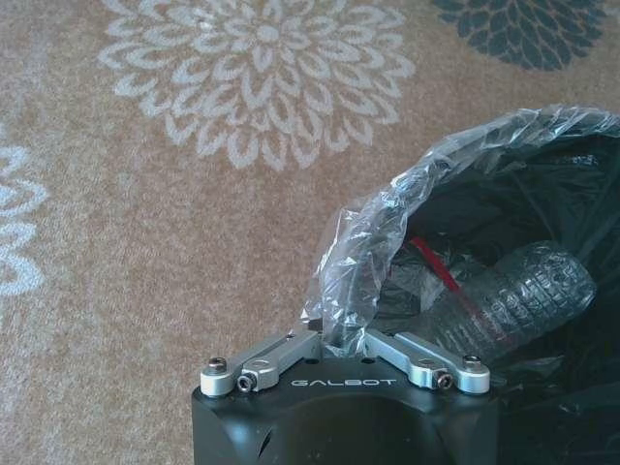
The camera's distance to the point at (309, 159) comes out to 50.8 cm.
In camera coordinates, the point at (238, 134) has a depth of 49.7 cm.
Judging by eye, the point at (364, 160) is 52.2 cm from the camera.
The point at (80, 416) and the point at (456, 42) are 71.9 cm apart.
